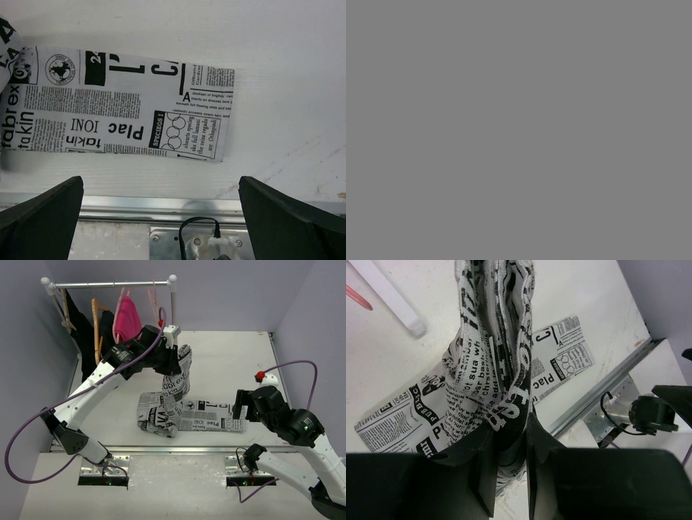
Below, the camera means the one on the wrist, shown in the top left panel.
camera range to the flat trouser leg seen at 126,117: 15.3 in
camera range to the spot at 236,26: 15.3 in
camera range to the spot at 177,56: 15.3 in
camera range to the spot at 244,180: 5.6 in
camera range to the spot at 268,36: 15.2 in
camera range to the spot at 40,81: 15.3 in
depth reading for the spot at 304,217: 3.4 in
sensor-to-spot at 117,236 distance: 15.2 in
